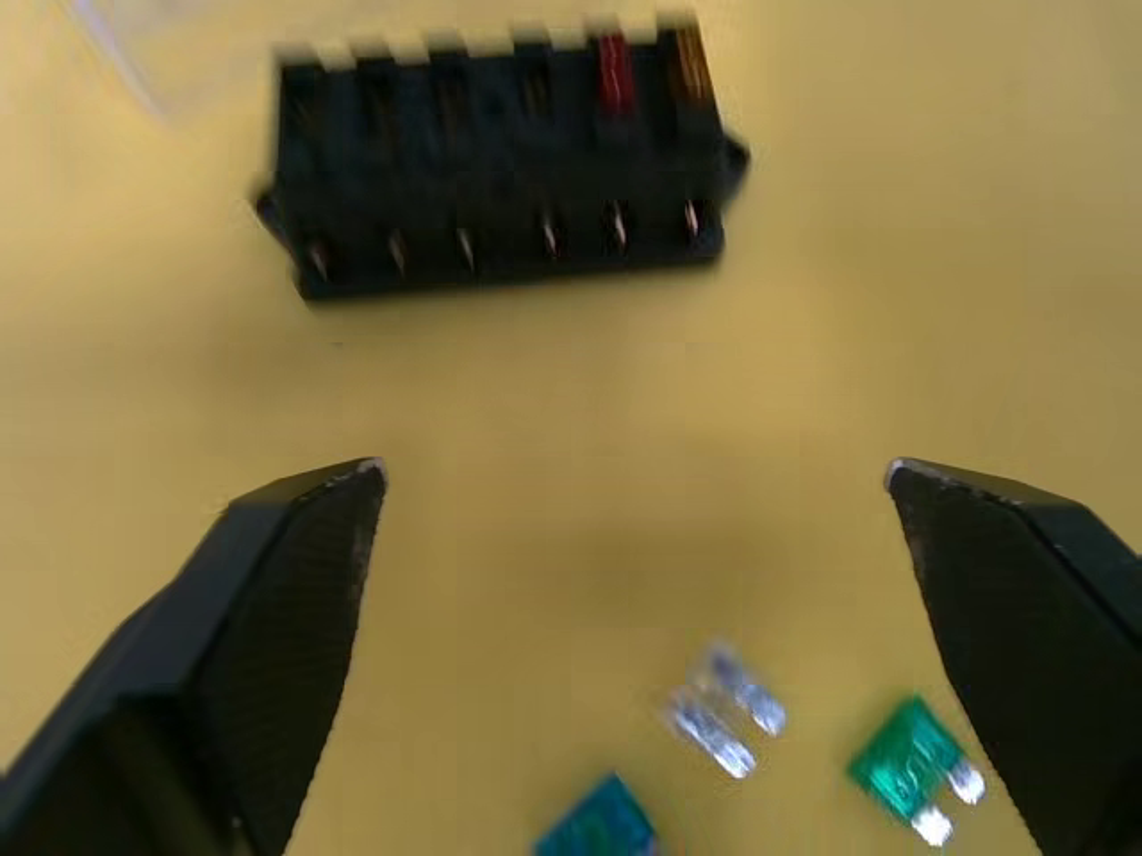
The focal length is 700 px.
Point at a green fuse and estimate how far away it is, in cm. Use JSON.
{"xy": [914, 769], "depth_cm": 11.2}
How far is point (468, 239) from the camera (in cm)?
14.1
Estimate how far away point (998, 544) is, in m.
0.074
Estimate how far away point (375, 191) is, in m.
0.131
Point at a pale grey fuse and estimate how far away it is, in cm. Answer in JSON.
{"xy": [709, 733], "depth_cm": 11.6}
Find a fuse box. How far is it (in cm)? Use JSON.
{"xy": [502, 170], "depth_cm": 13.0}
